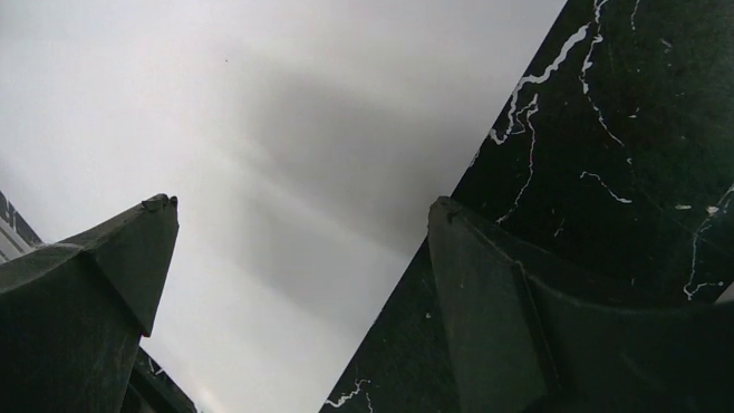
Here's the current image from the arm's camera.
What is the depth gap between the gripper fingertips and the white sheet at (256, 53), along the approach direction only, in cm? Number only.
5.9
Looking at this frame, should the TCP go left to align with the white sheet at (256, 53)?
yep
